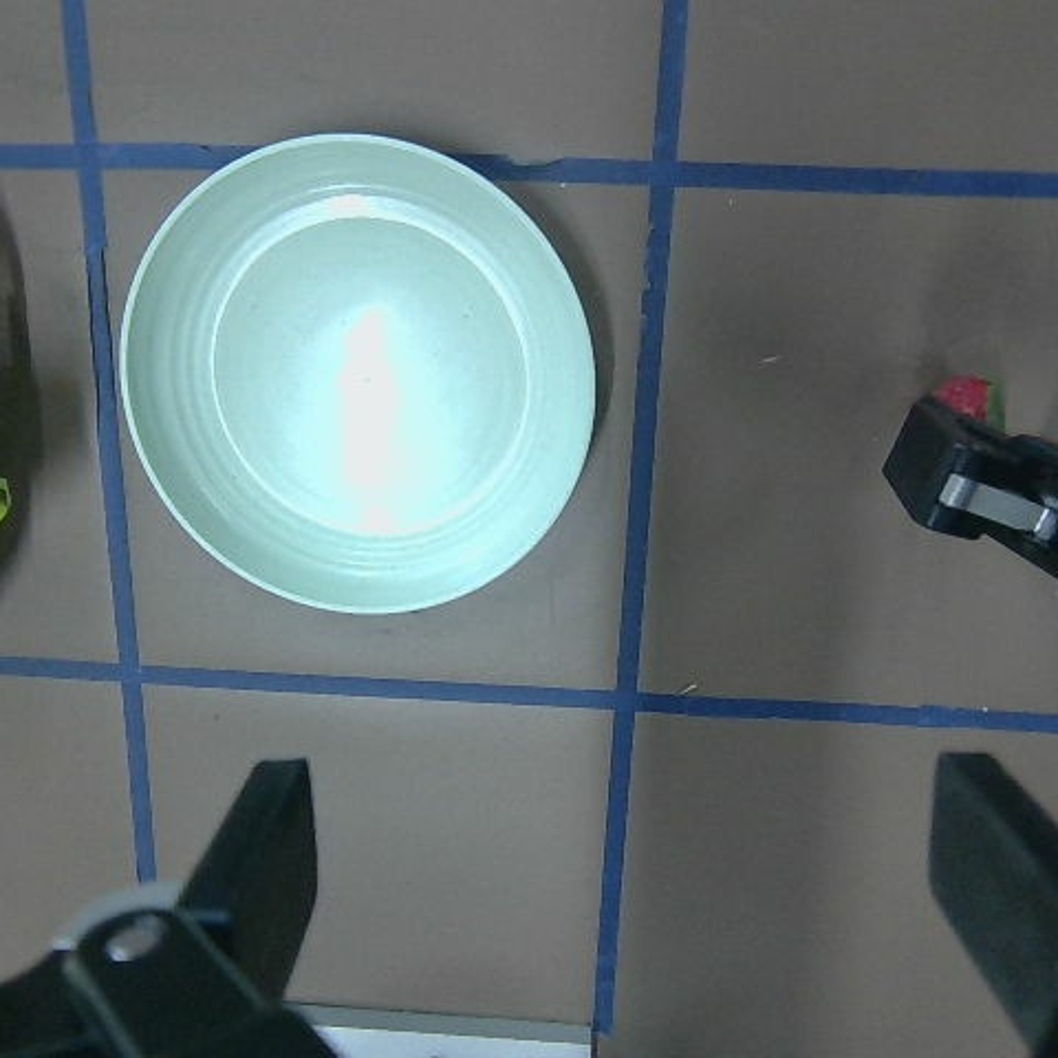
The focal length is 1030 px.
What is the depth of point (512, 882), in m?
0.521
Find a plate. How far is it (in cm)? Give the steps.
Location: (360, 386)
Endpoints: (357, 135), (357, 611)
Size in pixels = 611 - 135 = 476 px
Physical size ≈ 19.6 cm
Depth = focal length × physical size / size in pixels = 1030 × 19.6 / 476 = 42.4 cm
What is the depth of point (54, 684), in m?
0.499
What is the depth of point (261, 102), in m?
0.415
